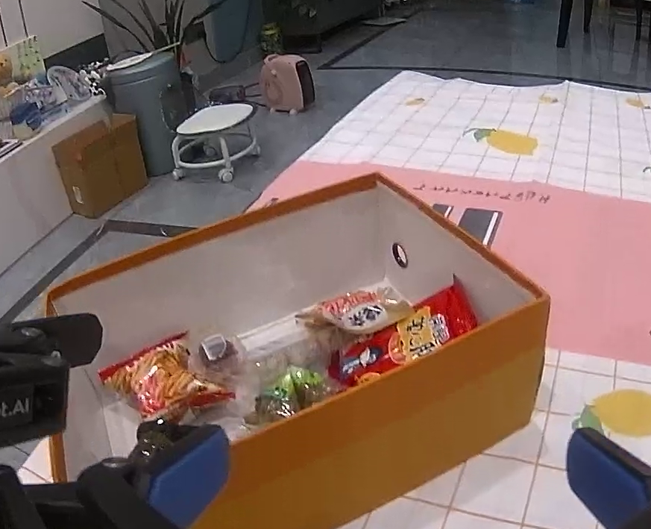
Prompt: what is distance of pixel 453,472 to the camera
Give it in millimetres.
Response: 350 mm.

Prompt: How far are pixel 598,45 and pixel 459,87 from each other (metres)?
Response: 2.53 m.

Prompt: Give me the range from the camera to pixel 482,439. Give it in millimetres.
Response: 349 mm.

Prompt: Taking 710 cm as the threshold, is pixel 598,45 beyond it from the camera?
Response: No.

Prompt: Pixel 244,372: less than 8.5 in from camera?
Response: No.

